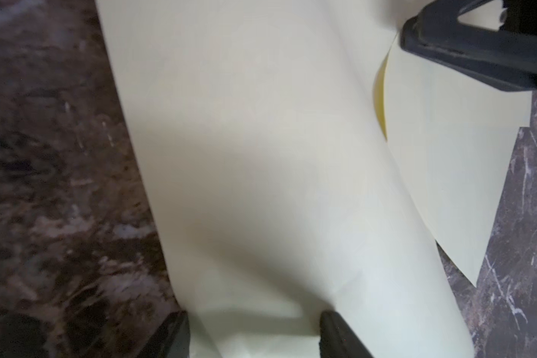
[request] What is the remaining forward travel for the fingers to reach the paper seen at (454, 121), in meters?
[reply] Still 0.121 m.
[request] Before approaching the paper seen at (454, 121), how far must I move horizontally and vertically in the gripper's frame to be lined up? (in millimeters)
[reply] The gripper should go 147 mm to the right and 39 mm up.
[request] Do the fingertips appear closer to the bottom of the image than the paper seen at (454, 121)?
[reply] Yes.
